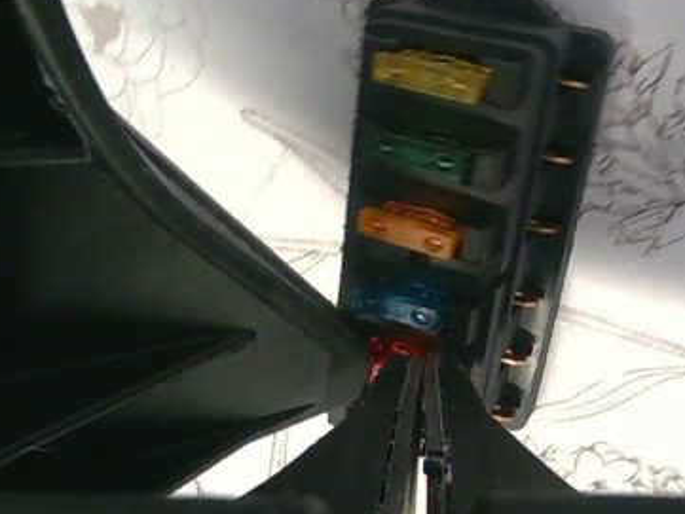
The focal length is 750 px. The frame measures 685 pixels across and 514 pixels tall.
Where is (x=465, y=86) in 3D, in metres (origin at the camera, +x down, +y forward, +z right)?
(-0.030, 0.130, 0.022)

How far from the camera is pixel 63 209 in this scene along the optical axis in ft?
0.310

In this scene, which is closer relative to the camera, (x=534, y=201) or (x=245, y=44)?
(x=534, y=201)

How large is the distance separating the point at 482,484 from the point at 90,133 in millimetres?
57

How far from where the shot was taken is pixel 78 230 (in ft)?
0.320

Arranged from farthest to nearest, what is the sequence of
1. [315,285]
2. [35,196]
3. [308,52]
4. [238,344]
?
[315,285] → [308,52] → [238,344] → [35,196]

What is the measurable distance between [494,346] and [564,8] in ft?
0.232

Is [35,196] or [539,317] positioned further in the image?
[539,317]

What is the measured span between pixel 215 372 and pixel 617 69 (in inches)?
3.87

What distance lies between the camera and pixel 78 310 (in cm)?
10.5

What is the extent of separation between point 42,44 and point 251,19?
114mm

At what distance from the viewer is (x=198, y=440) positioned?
0.134 meters

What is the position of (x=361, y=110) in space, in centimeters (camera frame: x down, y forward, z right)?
(-2.7, 14.2, 0.4)

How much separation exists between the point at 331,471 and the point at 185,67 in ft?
0.448

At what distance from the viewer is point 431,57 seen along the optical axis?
13.3 centimetres

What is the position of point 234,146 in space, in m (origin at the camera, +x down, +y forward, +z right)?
(-0.028, 0.197, -0.027)

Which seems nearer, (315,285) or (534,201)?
(534,201)

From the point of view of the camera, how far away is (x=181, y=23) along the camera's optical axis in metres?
0.192

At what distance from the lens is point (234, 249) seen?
0.113 m

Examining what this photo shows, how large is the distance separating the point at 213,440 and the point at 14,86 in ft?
0.241

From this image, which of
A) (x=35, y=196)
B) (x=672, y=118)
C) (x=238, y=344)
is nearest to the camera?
(x=35, y=196)

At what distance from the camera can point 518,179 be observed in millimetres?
136

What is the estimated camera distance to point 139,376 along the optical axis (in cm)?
11.5
